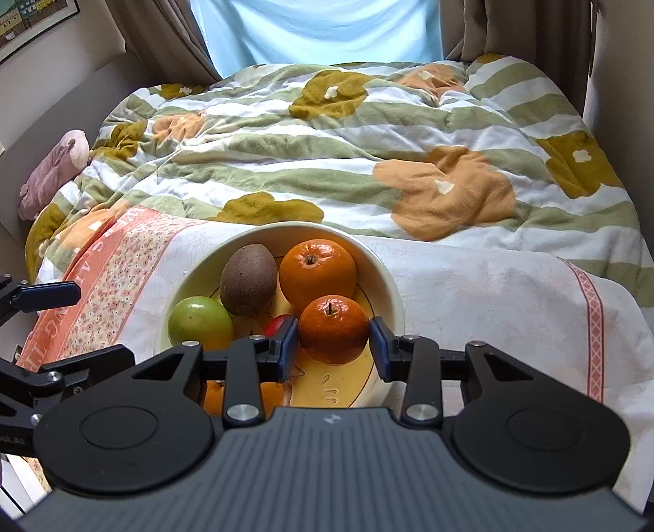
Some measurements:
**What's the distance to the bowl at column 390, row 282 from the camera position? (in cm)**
Approx. 21.4 centimetres

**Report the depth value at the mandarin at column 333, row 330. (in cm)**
Approx. 12.7 centimetres

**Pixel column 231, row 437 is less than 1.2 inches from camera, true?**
No

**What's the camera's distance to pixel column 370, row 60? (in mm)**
Approx. 1174 millimetres

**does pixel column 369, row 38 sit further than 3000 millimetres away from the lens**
No

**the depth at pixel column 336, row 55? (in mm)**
Approx. 1199 millimetres

